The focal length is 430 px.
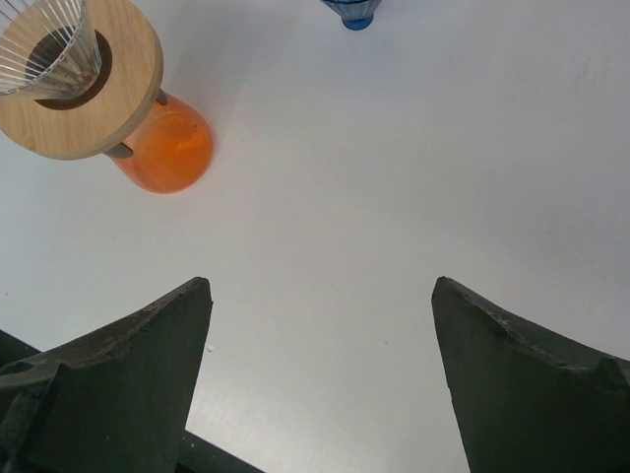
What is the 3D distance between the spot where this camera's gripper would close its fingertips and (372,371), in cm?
23.3

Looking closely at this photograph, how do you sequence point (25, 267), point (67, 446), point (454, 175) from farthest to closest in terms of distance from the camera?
point (25, 267) > point (454, 175) > point (67, 446)

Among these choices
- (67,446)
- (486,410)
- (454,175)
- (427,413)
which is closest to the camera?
(67,446)

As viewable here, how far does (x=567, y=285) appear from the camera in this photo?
1.135ft

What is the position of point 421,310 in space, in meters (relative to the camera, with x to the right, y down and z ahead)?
(0.091, 0.063, 0.360)

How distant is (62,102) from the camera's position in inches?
10.87

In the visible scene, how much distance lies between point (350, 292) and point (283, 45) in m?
0.252

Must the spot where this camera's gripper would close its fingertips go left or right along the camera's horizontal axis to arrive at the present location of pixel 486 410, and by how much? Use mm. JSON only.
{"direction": "right", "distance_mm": 38}

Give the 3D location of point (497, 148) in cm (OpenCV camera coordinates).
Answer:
(16.4, -7.9, 37.4)

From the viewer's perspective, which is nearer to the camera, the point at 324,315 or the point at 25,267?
the point at 324,315

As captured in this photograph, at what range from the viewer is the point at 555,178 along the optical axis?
0.362 metres

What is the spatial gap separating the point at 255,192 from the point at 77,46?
0.192 meters

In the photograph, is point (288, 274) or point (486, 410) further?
point (288, 274)

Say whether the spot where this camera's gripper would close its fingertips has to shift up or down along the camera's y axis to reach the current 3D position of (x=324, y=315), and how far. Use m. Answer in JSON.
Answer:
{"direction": "down", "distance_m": 0.052}

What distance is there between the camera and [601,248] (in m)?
0.347

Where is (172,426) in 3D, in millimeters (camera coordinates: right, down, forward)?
(-37, 49, 111)

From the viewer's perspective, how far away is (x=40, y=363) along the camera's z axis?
0.078 m

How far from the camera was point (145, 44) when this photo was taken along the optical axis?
0.909 ft

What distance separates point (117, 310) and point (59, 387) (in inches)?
14.43

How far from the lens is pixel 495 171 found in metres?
0.371

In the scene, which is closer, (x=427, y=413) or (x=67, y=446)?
(x=67, y=446)

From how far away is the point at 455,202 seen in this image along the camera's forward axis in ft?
1.219

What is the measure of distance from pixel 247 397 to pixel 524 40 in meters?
0.411

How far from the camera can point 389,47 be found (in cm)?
40.6

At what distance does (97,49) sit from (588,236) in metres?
0.394

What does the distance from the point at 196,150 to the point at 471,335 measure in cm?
33.8

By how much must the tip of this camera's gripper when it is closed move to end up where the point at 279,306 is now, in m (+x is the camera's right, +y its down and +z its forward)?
(-0.034, 0.045, 0.228)
